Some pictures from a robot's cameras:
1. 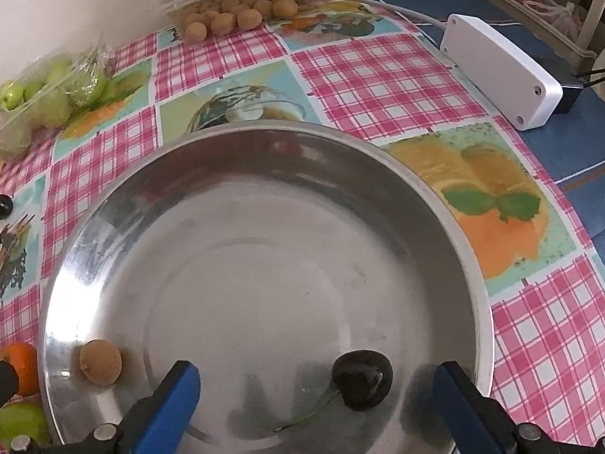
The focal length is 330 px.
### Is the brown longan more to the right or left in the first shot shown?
left

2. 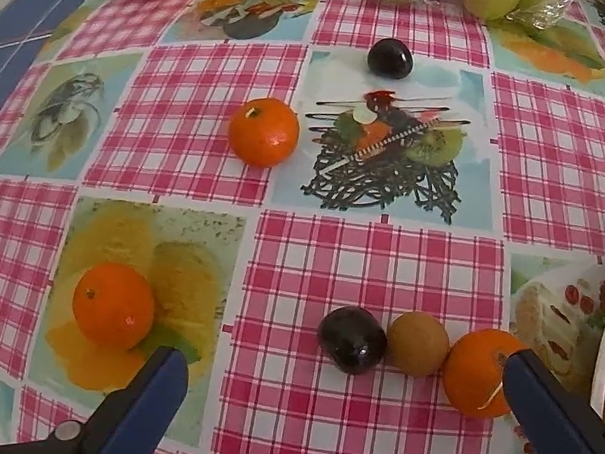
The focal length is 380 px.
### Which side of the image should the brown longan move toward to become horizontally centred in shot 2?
left

